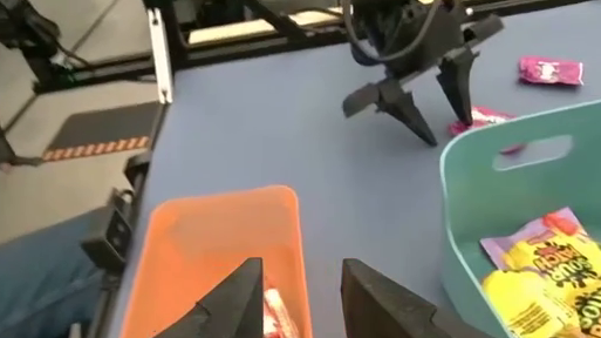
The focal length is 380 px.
[request] Swiping the yellow packet at (538,317) toward the gripper: left or right, from the camera's view?
[reply] left
[request] Which direction, right or left, do you sweep the yellow packet at (538,317) to get it farther from the gripper, as the camera sees it?
[reply] right
